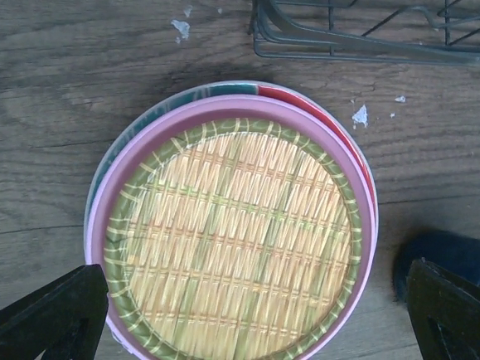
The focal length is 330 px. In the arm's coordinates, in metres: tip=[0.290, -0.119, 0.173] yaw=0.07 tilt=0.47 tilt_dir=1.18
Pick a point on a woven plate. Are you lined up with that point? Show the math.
Woven plate: at (235, 244)
Going straight down, the gripper lands at: (213, 210)
Error right in the image ≈ 0.014 m
Error up in the image ≈ -0.025 m
Image right, in the arm's axes = (cos(yaw), sin(yaw)) = (cos(0.07), sin(0.07)) = (0.998, 0.070)
Image up, in the arm's axes = (-sin(yaw), cos(yaw)) = (-0.070, 0.998)
Move = error right · image right + error up · image up = 0.014 · (0.998, 0.070) + (-0.025) · (-0.070, 0.998) = (0.016, -0.024) m
Target = tip + move = (0.290, -0.119) + (0.016, -0.024) = (0.306, -0.143) m
Length of the move = √(0.016² + (-0.024)²) = 0.029 m
Lined up (within 0.02 m)? 0.029 ≥ 0.02, so no
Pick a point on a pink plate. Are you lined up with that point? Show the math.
Pink plate: at (363, 211)
Going straight down, the gripper lands at: (213, 210)
Error right in the image ≈ 0.110 m
Error up in the image ≈ -0.004 m
Image right, in the arm's axes = (cos(yaw), sin(yaw)) = (cos(0.07), sin(0.07)) = (0.998, 0.070)
Image up, in the arm's axes = (-sin(yaw), cos(yaw)) = (-0.070, 0.998)
Move = error right · image right + error up · image up = 0.110 · (0.998, 0.070) + (-0.004) · (-0.070, 0.998) = (0.110, 0.004) m
Target = tip + move = (0.290, -0.119) + (0.110, 0.004) = (0.400, -0.115) m
Length of the move = √(0.110² + 0.004²) = 0.110 m
Lined up (within 0.02 m)? 0.110 ≥ 0.02, so no
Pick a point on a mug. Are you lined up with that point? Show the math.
Mug: at (463, 256)
Going straight down, the gripper lands at: (213, 210)
Error right in the image ≈ 0.184 m
Error up in the image ≈ -0.039 m
Image right, in the arm's axes = (cos(yaw), sin(yaw)) = (cos(0.07), sin(0.07)) = (0.998, 0.070)
Image up, in the arm's axes = (-sin(yaw), cos(yaw)) = (-0.070, 0.998)
Move = error right · image right + error up · image up = 0.184 · (0.998, 0.070) + (-0.039) · (-0.070, 0.998) = (0.186, -0.026) m
Target = tip + move = (0.290, -0.119) + (0.186, -0.026) = (0.476, -0.145) m
Length of the move = √(0.186² + (-0.026)²) = 0.188 m
Lined up (within 0.02 m)? 0.188 ≥ 0.02, so no
